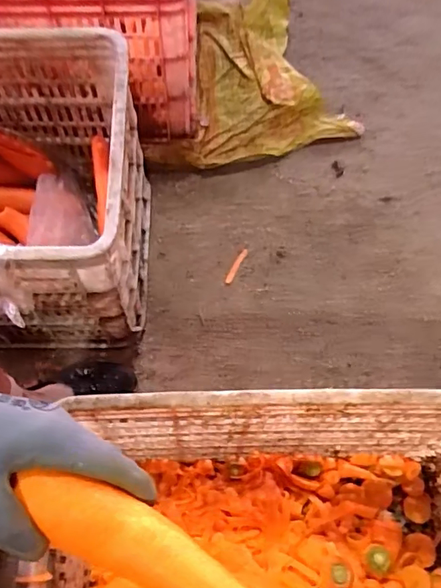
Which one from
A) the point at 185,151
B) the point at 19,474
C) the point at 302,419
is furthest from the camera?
the point at 185,151

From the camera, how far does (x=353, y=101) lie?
1057 mm

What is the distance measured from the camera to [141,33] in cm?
81.9

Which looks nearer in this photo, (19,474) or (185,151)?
(19,474)

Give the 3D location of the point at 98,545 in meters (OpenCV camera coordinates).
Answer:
(-0.077, 0.159, 0.293)

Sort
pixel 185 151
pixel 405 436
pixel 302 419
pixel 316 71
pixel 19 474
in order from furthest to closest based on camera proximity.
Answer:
pixel 316 71, pixel 185 151, pixel 405 436, pixel 302 419, pixel 19 474

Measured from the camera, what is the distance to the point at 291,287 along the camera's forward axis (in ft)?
2.825

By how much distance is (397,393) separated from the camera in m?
0.496

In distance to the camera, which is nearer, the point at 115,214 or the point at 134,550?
the point at 134,550

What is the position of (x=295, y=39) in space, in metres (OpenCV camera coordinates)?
(0.151, -0.509, 1.118)

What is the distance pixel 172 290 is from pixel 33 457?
0.576 metres

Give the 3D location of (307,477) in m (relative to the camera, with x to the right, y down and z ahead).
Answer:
(0.124, 0.265, 0.687)

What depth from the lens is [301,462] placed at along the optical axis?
0.687 metres

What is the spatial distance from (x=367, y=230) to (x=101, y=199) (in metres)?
0.460

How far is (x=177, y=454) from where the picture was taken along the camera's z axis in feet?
2.206

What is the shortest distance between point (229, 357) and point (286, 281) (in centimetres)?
16.7

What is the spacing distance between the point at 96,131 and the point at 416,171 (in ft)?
1.874

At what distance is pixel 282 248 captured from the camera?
0.900 m

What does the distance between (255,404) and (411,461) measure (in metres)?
0.345

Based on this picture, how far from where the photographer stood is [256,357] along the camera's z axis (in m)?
0.811

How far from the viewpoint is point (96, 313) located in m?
0.712

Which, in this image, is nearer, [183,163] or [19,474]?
[19,474]

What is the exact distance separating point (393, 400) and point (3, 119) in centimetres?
71.1
